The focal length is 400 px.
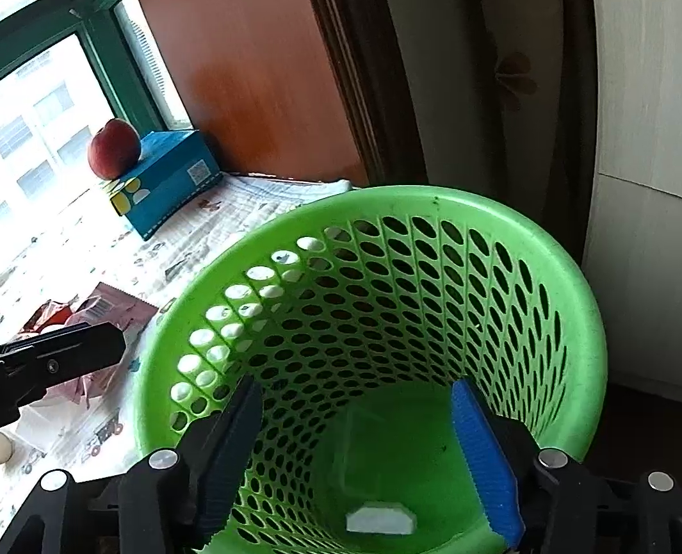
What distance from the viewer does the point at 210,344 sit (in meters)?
0.279

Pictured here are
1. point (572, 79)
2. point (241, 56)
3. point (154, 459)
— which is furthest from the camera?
point (572, 79)

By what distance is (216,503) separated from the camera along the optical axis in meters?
0.073

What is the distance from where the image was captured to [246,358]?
0.310 meters

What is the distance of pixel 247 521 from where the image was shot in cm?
19.1

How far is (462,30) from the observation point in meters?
0.482

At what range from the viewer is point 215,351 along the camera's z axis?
0.288 m

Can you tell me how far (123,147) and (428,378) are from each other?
0.505 meters

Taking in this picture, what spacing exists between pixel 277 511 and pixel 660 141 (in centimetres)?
55.8

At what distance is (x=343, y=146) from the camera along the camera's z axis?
38.5 cm

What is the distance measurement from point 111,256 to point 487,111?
2.065 feet

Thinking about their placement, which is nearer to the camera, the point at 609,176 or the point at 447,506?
the point at 447,506

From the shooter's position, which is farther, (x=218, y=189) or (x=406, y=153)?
(x=218, y=189)

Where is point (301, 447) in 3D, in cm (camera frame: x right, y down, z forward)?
(-4.0, 16.8, 36.4)

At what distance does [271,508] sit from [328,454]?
138mm

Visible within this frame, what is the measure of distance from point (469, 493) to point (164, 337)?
0.298 meters

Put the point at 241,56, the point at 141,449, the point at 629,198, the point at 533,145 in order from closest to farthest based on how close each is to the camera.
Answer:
the point at 141,449 < the point at 241,56 < the point at 629,198 < the point at 533,145

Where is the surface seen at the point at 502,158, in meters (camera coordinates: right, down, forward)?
(0.278, -0.207, 0.623)

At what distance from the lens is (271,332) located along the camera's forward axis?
12.93 inches

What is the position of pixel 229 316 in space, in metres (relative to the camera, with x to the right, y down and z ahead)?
(-0.086, 0.030, 0.295)

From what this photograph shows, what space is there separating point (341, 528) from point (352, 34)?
17.89 inches

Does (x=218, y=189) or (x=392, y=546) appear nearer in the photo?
(x=392, y=546)

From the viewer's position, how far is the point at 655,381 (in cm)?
59.5
